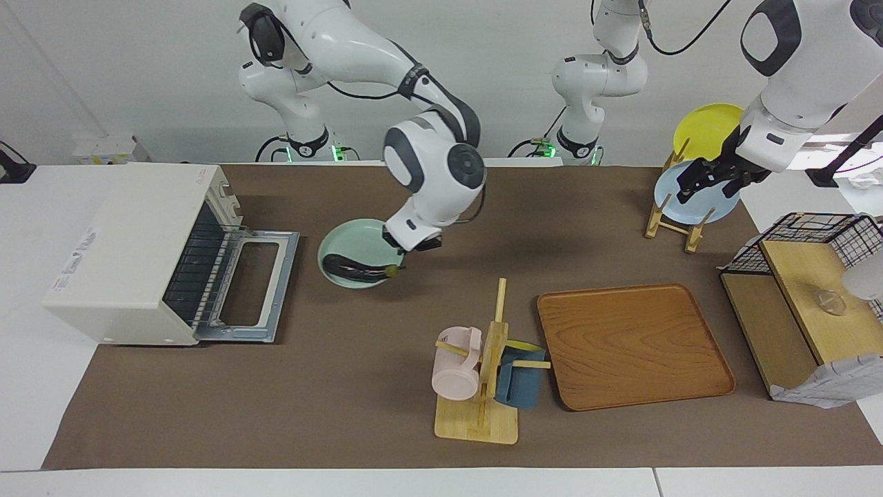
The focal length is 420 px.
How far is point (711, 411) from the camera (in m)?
0.853
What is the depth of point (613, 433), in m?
0.823
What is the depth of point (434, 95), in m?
0.732
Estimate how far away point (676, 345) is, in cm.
92.8
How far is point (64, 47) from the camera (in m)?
1.531
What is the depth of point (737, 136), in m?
0.634
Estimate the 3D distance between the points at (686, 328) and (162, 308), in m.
1.078
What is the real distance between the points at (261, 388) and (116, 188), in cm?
51.9
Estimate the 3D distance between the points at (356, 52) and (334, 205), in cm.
52.1
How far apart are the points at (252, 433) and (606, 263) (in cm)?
86.4
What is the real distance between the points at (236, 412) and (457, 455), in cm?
44.0
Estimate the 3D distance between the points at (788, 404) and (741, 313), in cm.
20.1
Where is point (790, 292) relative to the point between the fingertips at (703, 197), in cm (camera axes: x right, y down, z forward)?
21.9, 18.0, 7.4
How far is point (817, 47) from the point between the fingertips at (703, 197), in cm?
30.4
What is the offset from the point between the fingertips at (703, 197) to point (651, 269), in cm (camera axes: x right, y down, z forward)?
4.4, 14.4, 27.7
